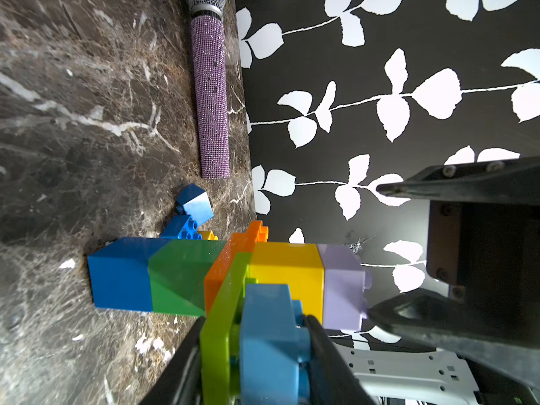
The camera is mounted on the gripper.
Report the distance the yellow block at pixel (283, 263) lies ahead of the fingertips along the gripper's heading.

27 millimeters

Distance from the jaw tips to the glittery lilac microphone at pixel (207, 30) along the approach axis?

265 millimeters

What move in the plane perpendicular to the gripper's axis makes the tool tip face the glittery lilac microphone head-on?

left 53 millimeters, up 132 millimeters

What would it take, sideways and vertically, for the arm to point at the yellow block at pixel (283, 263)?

right 16 millimeters, up 7 millimeters

